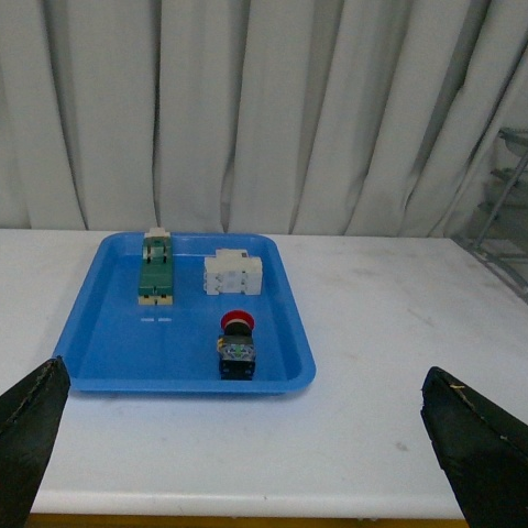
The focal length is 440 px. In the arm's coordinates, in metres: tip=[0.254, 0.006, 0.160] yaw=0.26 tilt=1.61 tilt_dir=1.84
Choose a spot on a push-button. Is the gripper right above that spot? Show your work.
Push-button: pixel (234, 344)
Going straight down, the gripper lands: below the picture
Offset right in the picture ≈ 0.033 m
Offset up in the picture ≈ 0.286 m
Picture right, in the arm's axes = (cos(yaw), sin(yaw)) = (cos(0.26), sin(0.26)) = (0.966, 0.257)
Picture up, in the arm's axes = (-sin(yaw), cos(yaw)) = (-0.257, 0.966)
Move = offset right × picture right + offset up × picture up = 0.033 × (0.966, 0.257) + 0.286 × (-0.257, 0.966) = (-0.042, 0.285) m
New position = tip + move = (0.254, 0.006) + (-0.042, 0.285) = (0.212, 0.291) m
Length of the move = √((-0.042)² + 0.285²) = 0.288 m
Lined up (within 0.02 m)? 0.288 ≥ 0.02, so no
